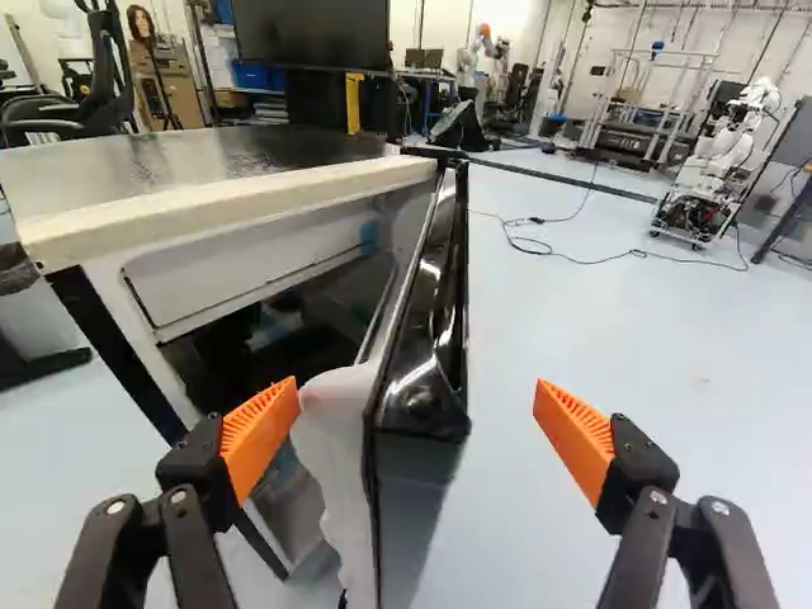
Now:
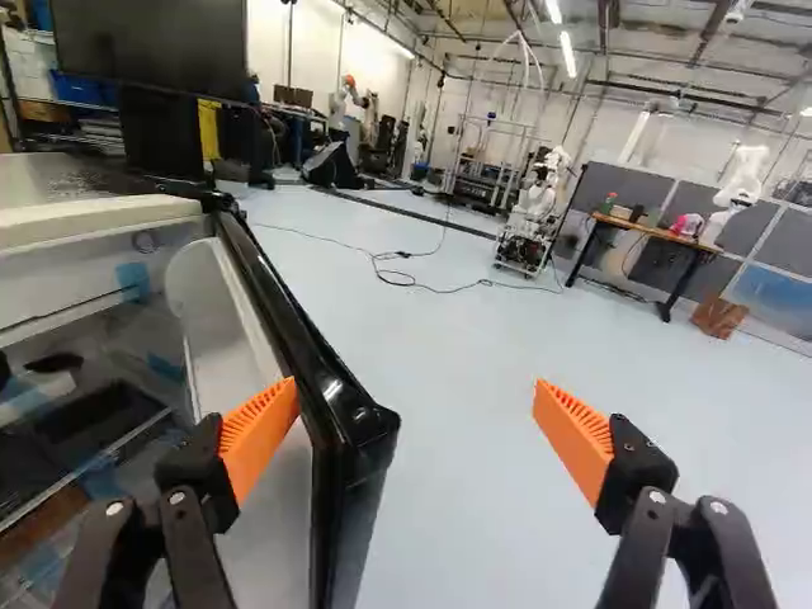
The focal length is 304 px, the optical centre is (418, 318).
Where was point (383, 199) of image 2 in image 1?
[511, 161]
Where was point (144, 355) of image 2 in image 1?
[347, 304]
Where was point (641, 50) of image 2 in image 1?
out of view
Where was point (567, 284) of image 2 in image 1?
[754, 260]
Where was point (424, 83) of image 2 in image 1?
[565, 18]
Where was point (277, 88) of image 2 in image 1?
[408, 52]
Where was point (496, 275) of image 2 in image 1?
[652, 245]
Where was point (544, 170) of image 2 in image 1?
[742, 110]
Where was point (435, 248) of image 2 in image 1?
[574, 212]
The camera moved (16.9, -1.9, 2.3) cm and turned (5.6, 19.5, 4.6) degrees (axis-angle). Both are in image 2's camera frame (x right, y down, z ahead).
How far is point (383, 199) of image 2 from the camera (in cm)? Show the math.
Same point in image 1: (511, 161)
Lens distortion: small
Corrected for the turn = (511, 161) rotated by (-5.6, -19.5, -4.6) degrees = (393, 200)
Shift in x = 393 - 383 = 10 px
Pixels from centre = 393 - 418 = -25 px
Depth = (focal length × move right - pixels from centre × move ahead) / shift = (304 × 16.9 - (-25) × 2.3) / 10 = (5137.6 - (-57.5)) / 10 = 5195.1 / 10 = 519.5 cm
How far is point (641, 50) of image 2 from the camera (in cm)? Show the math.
Same point in image 1: out of view, so can't triangulate
Depth ≈ 606.2 cm
